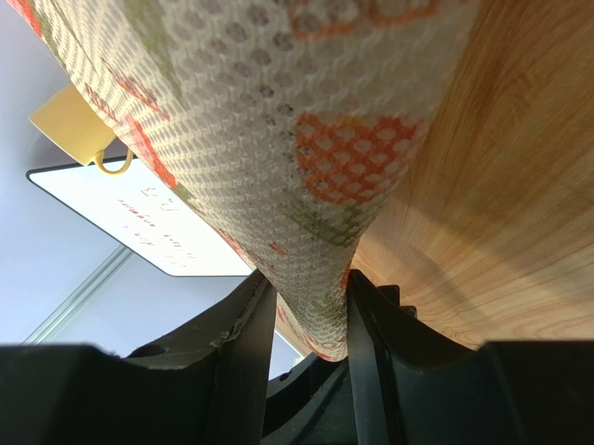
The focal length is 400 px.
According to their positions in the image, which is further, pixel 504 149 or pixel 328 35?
pixel 504 149

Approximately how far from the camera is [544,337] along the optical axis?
0.545 ft

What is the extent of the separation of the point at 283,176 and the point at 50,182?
71.4 cm

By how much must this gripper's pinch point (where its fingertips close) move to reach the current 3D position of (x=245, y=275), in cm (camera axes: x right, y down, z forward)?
(-11.9, 10.3, 76.0)

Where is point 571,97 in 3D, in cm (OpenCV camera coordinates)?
(4.9, -2.2, 6.9)

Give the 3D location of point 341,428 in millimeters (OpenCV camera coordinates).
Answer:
(21, 95, 184)

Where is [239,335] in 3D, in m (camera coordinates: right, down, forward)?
(-0.011, 0.022, 0.078)

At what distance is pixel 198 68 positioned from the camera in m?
0.063

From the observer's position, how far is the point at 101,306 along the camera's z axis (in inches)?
40.00

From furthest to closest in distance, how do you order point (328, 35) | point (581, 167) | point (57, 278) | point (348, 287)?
point (57, 278)
point (348, 287)
point (581, 167)
point (328, 35)

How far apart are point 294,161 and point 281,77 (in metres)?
0.017

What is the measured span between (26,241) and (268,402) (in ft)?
2.555

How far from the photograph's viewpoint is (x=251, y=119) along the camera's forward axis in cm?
6.7

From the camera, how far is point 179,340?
0.075 m

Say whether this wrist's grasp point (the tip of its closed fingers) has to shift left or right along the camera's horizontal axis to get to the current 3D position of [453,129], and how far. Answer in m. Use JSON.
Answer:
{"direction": "right", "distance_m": 0.036}

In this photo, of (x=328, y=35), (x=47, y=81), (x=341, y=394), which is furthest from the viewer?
(x=47, y=81)

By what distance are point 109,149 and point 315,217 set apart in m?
0.529

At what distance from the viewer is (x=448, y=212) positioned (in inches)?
5.49

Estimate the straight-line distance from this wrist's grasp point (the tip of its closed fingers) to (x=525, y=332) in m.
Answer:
0.108

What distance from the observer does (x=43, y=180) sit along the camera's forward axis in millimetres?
663

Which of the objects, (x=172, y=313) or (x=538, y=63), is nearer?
(x=538, y=63)

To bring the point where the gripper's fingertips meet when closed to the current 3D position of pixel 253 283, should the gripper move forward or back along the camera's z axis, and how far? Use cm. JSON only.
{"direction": "back", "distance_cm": 3.6}

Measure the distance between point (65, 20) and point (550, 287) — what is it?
15.0 centimetres

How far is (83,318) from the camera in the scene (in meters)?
0.998

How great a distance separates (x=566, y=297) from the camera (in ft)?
0.413
